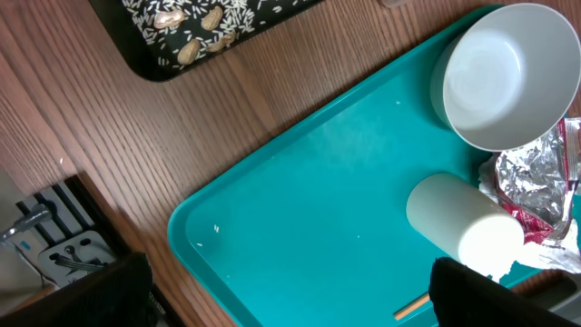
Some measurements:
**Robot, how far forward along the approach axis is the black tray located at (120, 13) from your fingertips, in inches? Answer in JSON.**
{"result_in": 8.2}

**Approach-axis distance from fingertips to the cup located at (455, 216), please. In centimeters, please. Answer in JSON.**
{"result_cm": 14.0}

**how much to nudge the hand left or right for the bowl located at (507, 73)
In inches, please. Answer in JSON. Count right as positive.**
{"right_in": 8.3}

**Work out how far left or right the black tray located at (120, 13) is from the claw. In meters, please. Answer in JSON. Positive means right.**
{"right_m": -0.146}

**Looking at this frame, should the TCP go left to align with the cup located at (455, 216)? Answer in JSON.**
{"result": false}

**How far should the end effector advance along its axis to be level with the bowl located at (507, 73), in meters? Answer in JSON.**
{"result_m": 0.226}

